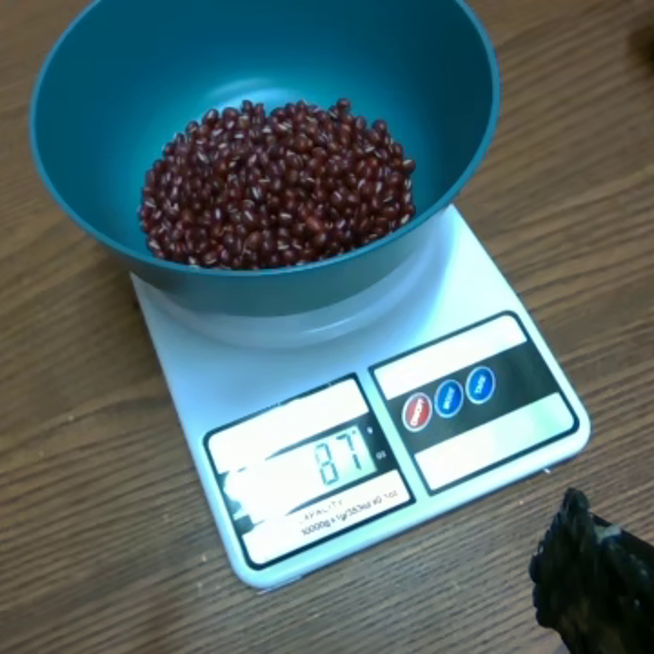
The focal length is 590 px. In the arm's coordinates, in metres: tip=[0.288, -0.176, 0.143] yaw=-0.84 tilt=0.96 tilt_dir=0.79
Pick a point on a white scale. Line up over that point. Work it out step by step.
White scale: at (387, 427)
Spot straight below the gripper: (298, 602)
Gap right in the image ≈ 0.036 m
Gap up in the image ≈ 0.061 m
Image right, in the arm's axes = (cos(yaw), sin(yaw)) = (cos(-0.84), sin(-0.84)) = (0.667, -0.745)
Image up, in the arm's axes = (-sin(yaw), cos(yaw)) = (0.745, 0.667)
Move = gap right × image right + gap up × image up = 0.036 × (0.667, -0.745) + 0.061 × (0.745, 0.667) = (0.069, 0.014) m
Target = tip + move = (0.288, -0.176) + (0.069, 0.014) = (0.357, -0.162) m
Distance to move = √(0.069² + 0.014²) = 0.070 m
Already lined up (within 0.02 m)? 0.070 ≥ 0.02, so no
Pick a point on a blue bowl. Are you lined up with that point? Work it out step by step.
Blue bowl: at (266, 148)
Spot straight below the gripper: (298, 602)
Gap right in the image ≈ -0.010 m
Gap up in the image ≈ 0.177 m
Image right, in the arm's axes = (cos(yaw), sin(yaw)) = (cos(-0.84), sin(-0.84)) = (0.667, -0.745)
Image up, in the arm's axes = (-sin(yaw), cos(yaw)) = (0.745, 0.667)
Move = gap right × image right + gap up × image up = -0.010 × (0.667, -0.745) + 0.177 × (0.745, 0.667) = (0.125, 0.126) m
Target = tip + move = (0.288, -0.176) + (0.125, 0.126) = (0.413, -0.050) m
Distance to move = √(0.125² + 0.126²) = 0.177 m
Lined up (within 0.02 m)? 0.177 ≥ 0.02, so no
